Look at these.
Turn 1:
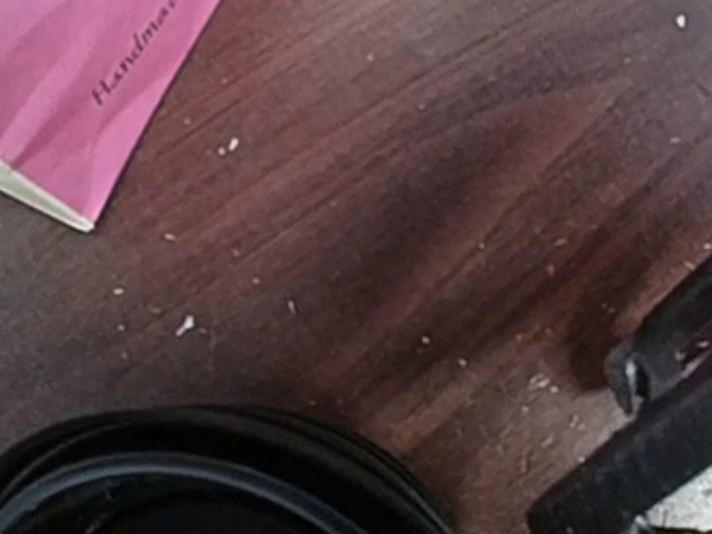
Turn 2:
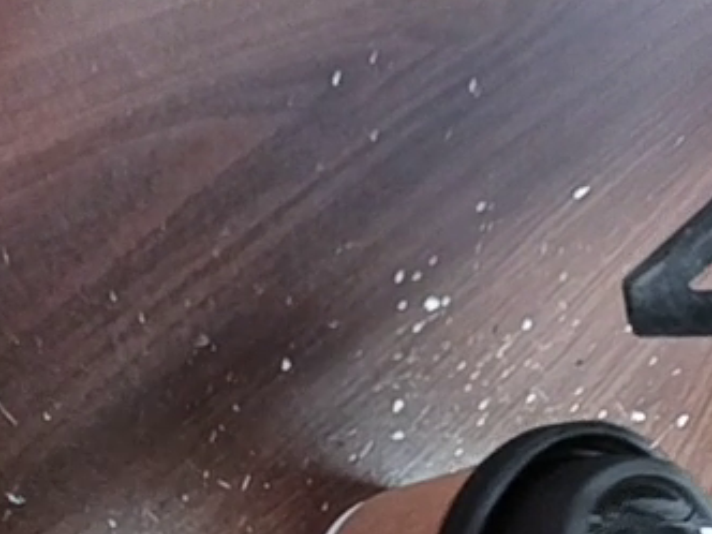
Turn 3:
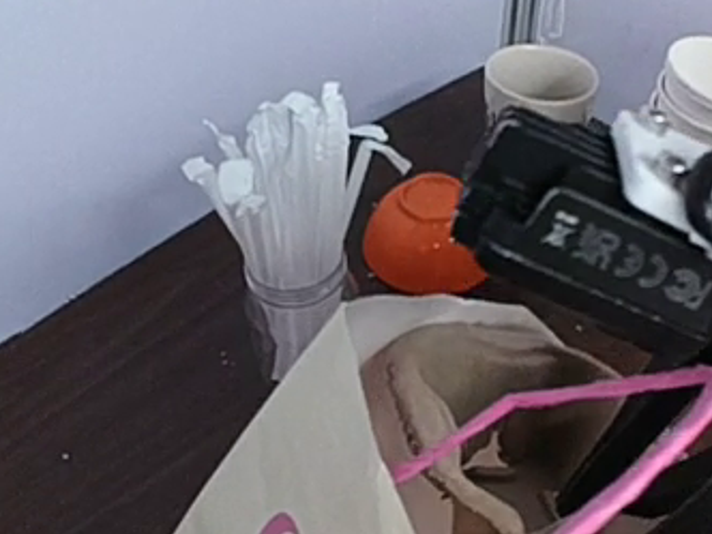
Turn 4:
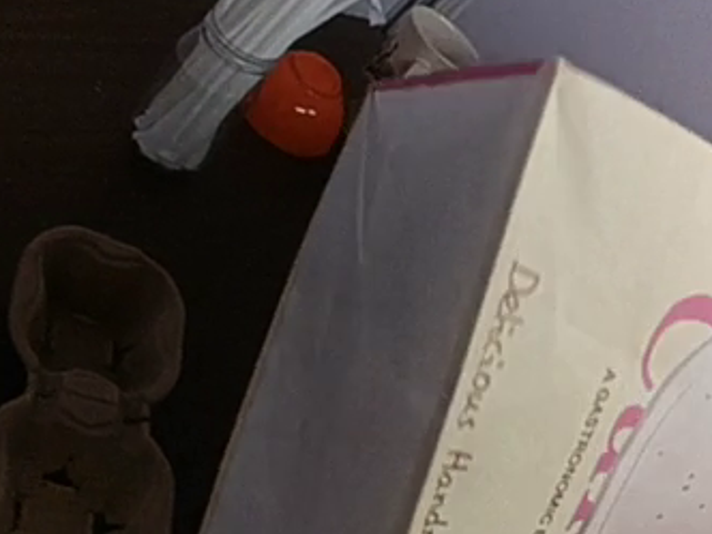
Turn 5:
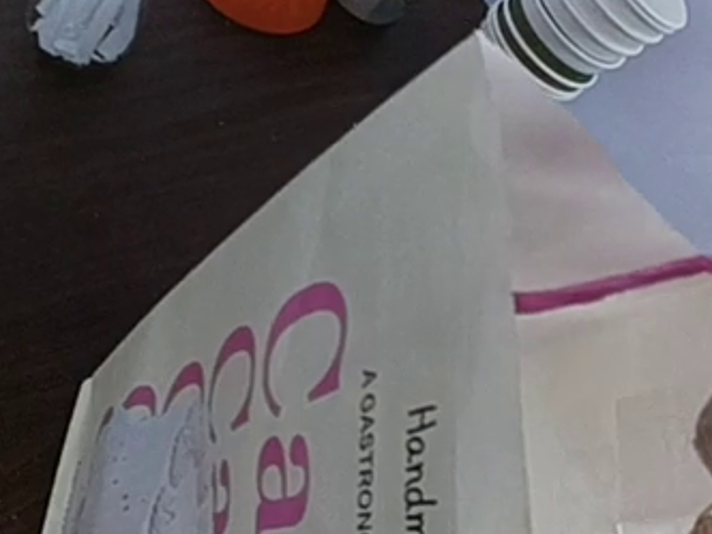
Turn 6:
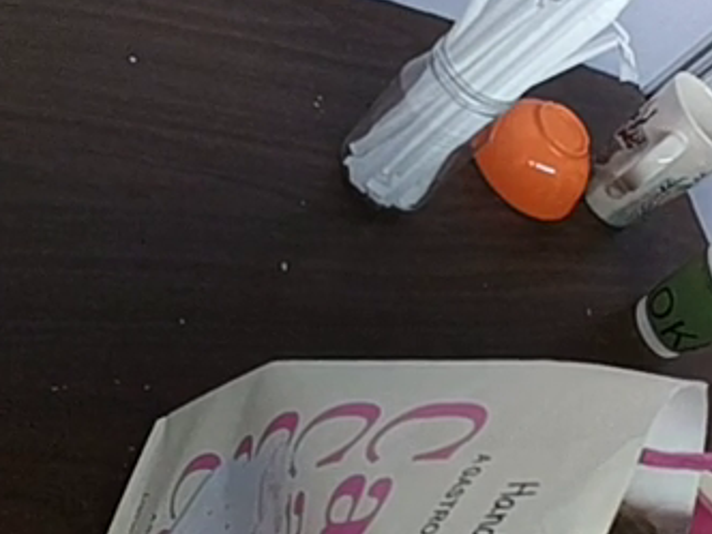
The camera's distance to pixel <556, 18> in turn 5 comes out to 426mm.
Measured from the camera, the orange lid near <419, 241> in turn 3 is 559mm away.
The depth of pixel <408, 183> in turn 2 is 269mm.
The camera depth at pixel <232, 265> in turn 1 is 181mm.
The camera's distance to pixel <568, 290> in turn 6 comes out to 570mm.
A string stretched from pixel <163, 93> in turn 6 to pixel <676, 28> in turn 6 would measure 598mm.
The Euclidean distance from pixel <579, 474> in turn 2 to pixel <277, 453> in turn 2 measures 106mm.
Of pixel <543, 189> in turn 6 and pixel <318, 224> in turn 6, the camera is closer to pixel <318, 224> in turn 6.
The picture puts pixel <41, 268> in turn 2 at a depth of 197mm.
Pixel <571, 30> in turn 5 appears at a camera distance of 423mm.
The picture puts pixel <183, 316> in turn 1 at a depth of 180mm.
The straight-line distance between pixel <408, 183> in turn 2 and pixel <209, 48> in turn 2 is 89mm.
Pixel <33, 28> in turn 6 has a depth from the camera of 439mm.
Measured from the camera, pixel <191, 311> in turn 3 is 578mm away.
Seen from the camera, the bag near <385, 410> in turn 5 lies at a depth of 131mm.
